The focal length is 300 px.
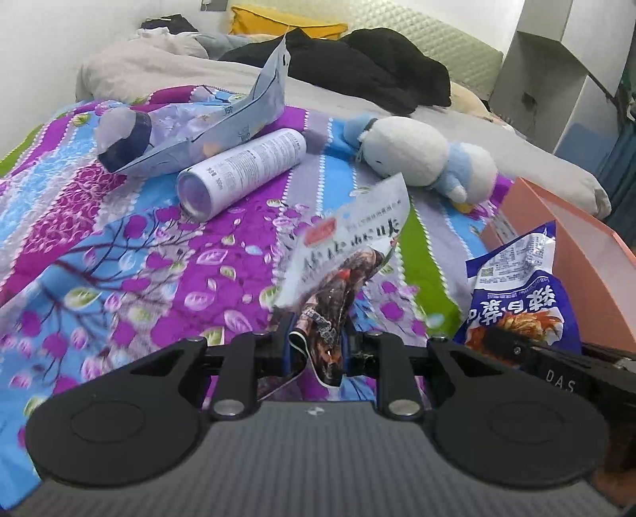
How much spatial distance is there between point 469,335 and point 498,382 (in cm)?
18.5

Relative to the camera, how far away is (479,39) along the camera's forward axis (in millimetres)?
1446

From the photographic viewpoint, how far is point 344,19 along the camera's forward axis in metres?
1.38

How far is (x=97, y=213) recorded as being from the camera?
244mm

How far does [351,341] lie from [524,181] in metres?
0.37

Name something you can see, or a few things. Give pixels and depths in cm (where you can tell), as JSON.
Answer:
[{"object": "flowered bedspread", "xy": [158, 259], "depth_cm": 23.8}, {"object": "white cabinet", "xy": [557, 59]}, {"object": "white spray can", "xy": [242, 170], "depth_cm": 30.9}, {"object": "white-and-brown snack packet", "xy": [350, 254]}, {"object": "pale-blue pouch", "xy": [223, 127], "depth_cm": 29.4}, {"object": "white-and-blue plush toy", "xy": [417, 155], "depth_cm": 38.2}]

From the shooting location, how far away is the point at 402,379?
0.238 ft

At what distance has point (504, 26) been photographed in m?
1.34

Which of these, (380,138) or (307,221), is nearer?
(307,221)

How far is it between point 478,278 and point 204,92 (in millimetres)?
515

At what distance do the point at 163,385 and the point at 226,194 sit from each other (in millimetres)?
252

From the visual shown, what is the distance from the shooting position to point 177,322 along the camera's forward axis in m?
0.20

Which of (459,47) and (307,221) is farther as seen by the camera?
(459,47)

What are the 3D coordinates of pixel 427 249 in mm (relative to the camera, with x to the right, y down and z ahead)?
(135, 1, 350)

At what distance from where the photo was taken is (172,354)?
0.08 metres

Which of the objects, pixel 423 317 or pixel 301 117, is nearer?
pixel 423 317

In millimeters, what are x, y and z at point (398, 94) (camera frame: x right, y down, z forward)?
(207, -398, 672)

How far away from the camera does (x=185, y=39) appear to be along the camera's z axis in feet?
2.12
